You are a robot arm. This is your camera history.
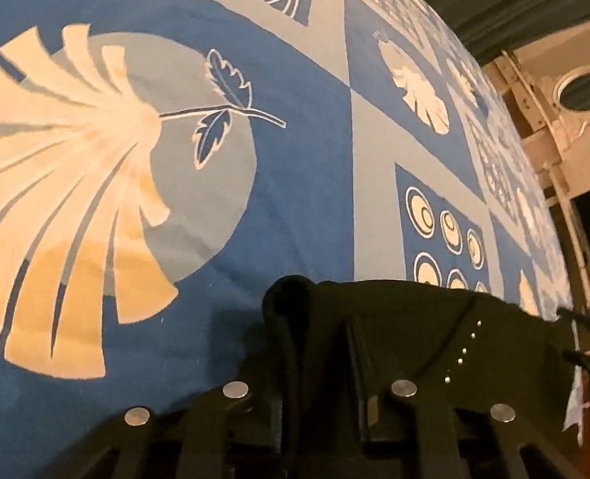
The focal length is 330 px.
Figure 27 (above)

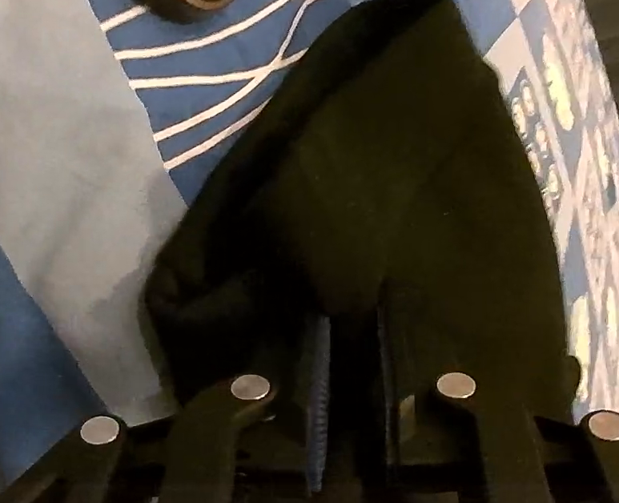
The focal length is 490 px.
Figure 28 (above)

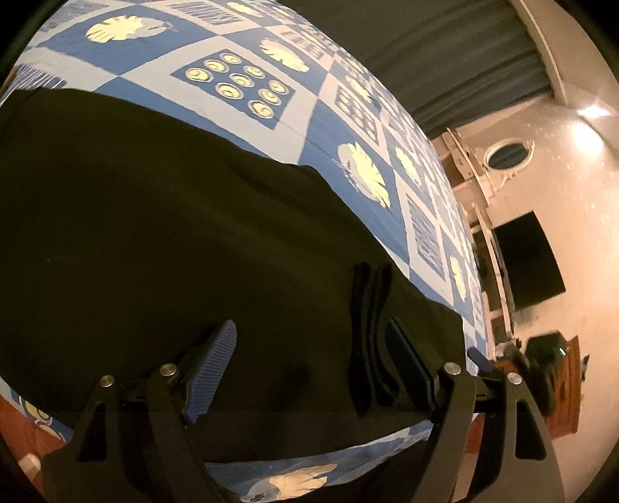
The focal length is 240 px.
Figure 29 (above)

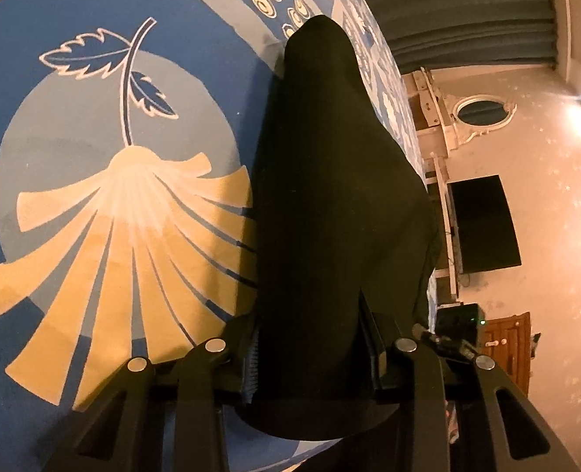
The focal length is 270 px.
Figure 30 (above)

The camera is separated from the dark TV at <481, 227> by one hundred sixty-nine centimetres.
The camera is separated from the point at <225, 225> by eleven centimetres.
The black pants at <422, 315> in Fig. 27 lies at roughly fifteen centimetres from the camera.
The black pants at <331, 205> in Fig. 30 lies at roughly eleven centimetres from the camera.
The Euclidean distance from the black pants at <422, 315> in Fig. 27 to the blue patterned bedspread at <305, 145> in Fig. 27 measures ten centimetres.
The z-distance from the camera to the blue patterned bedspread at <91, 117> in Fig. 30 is six centimetres.
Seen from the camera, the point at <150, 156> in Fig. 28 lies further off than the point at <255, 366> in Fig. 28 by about two centimetres.
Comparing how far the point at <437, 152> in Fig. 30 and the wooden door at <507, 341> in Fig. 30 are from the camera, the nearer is the wooden door at <507, 341> in Fig. 30.
